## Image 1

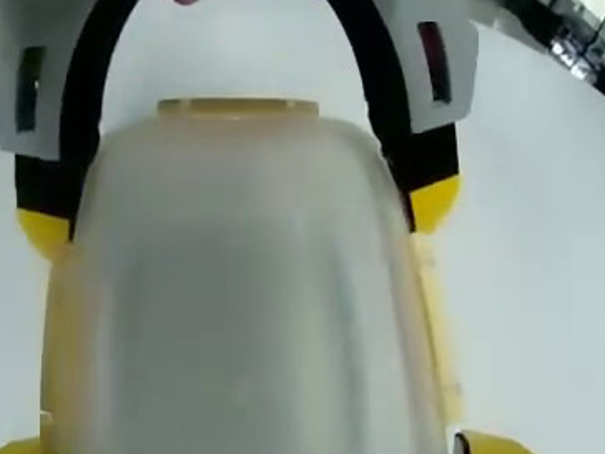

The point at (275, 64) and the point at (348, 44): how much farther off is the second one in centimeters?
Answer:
Approximately 4.4 centimetres.
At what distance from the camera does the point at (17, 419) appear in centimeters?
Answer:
Approximately 11.3 centimetres.
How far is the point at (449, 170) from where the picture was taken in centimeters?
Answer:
Approximately 10.4 centimetres.
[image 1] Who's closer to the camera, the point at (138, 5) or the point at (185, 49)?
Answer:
The point at (185, 49).
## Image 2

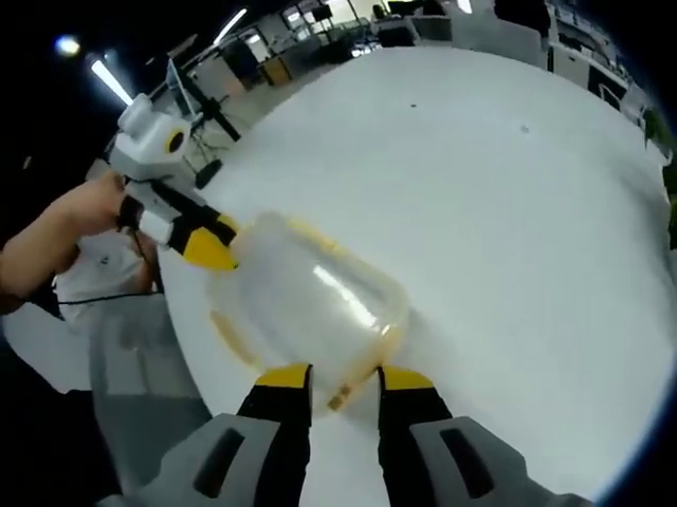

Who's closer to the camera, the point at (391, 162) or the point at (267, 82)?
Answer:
The point at (391, 162).
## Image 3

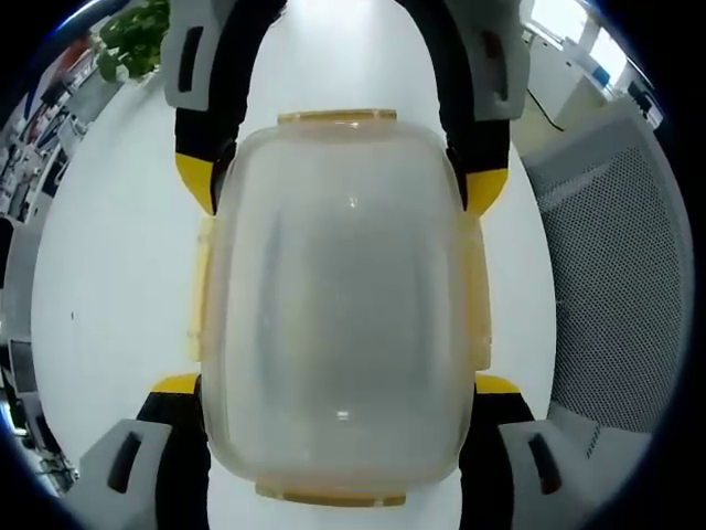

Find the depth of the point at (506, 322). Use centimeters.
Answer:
Approximately 14.5 centimetres.
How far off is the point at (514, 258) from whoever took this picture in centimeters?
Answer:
Approximately 15.7 centimetres.
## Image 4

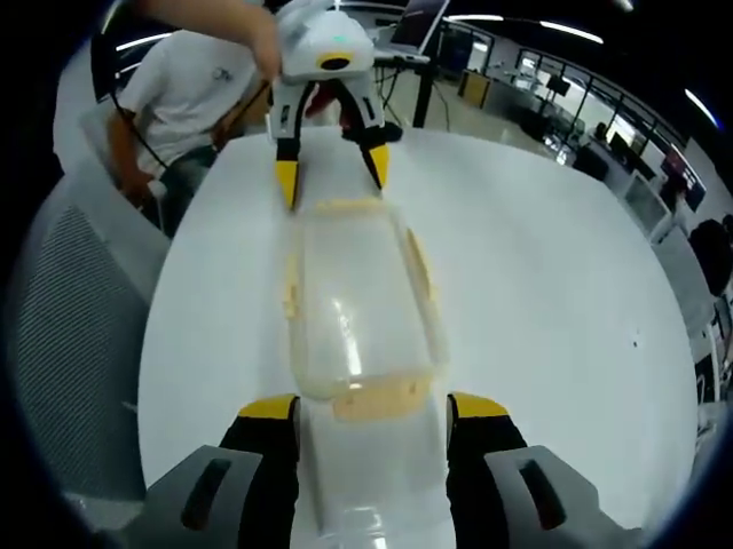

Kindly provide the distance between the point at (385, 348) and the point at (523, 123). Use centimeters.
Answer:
Approximately 499.7 centimetres.
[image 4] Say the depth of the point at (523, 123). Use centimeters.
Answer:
Approximately 307.9 centimetres.
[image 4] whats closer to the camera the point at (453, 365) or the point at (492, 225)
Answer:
The point at (453, 365).
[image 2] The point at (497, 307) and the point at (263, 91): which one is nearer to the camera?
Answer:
The point at (497, 307).
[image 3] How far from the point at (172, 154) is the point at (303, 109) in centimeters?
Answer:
Approximately 18.2 centimetres.
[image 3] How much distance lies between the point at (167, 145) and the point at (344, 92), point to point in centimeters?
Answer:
Approximately 25.3 centimetres.
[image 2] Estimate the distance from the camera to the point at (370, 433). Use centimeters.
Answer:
Approximately 15.5 centimetres.
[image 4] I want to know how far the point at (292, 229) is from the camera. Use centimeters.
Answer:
Approximately 23.0 centimetres.
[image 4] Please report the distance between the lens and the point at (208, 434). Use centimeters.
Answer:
Approximately 12.0 centimetres.
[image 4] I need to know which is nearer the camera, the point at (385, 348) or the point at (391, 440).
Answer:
The point at (391, 440).
